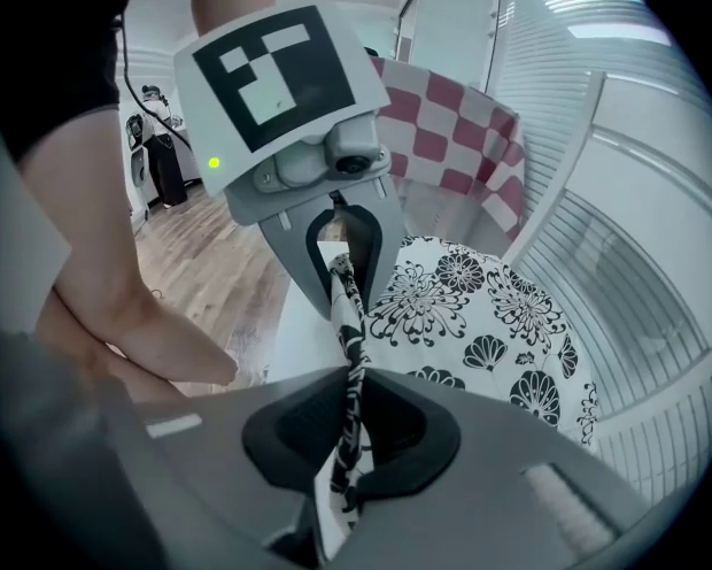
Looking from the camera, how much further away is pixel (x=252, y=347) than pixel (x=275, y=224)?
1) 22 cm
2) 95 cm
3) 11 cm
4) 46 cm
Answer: 4)
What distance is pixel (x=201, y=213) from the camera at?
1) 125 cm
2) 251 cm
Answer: 1)
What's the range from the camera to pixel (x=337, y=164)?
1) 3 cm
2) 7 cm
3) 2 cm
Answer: 2)
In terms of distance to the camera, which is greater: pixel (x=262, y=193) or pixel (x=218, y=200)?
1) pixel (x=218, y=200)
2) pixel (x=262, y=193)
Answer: 1)
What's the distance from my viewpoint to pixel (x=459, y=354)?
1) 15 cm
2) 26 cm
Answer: 1)
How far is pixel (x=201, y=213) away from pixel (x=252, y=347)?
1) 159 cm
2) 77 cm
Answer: 1)
